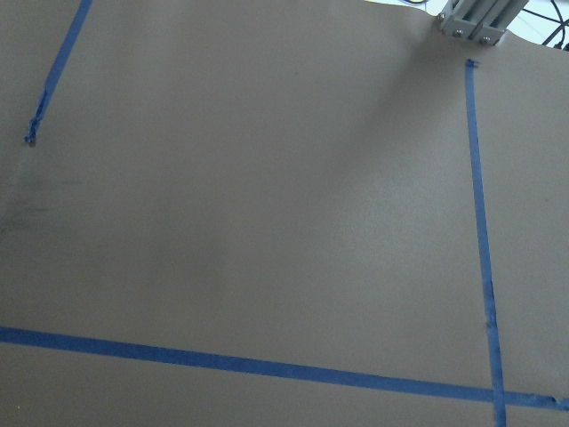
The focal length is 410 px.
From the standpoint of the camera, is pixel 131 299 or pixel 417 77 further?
pixel 417 77

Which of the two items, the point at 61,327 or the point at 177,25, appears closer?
the point at 61,327

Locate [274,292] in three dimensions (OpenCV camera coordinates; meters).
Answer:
(-0.008, 0.059, 0.321)

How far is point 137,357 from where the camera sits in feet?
0.947

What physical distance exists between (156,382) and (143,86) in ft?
0.820

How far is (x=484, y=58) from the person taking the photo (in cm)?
46.4

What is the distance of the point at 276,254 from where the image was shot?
0.333 meters

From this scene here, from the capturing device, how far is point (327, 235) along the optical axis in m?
0.348

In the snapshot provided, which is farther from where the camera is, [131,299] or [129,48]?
[129,48]

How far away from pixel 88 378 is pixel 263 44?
1.088 feet

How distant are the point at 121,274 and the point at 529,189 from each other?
38.0 centimetres

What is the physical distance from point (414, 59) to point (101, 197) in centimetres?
34.4

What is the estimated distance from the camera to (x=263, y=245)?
33.5 centimetres

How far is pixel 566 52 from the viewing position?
19.42 inches

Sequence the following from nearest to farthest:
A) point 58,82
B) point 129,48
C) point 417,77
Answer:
point 58,82, point 129,48, point 417,77

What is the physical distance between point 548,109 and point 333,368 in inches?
14.56

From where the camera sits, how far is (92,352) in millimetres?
285

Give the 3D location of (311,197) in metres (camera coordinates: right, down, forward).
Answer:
(0.023, -0.016, 0.359)

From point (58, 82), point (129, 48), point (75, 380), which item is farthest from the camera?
point (129, 48)

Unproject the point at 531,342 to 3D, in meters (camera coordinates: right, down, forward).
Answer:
(0.204, 0.105, 0.341)

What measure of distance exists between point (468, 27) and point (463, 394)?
374 mm

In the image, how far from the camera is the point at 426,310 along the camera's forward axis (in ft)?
1.105

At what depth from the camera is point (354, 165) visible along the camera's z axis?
0.379 metres
